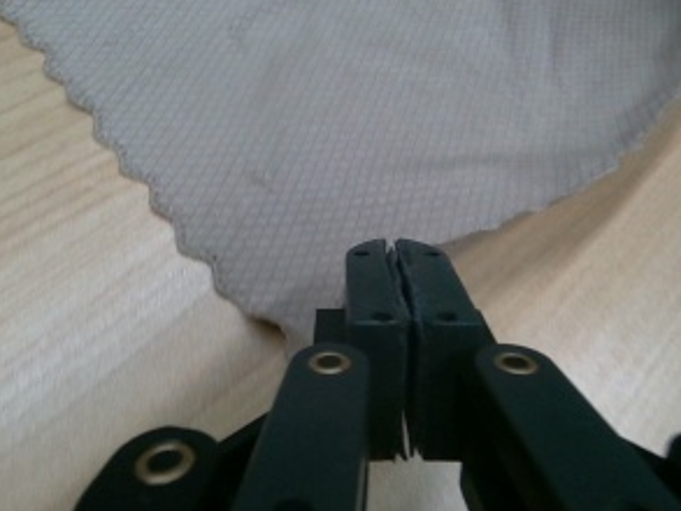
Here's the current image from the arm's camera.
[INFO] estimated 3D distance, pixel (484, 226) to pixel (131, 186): 4 in
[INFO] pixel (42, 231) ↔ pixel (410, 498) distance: 4 in
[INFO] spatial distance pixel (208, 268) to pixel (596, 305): 4 in
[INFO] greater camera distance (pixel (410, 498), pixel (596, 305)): pixel (596, 305)
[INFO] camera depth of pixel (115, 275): 5 in
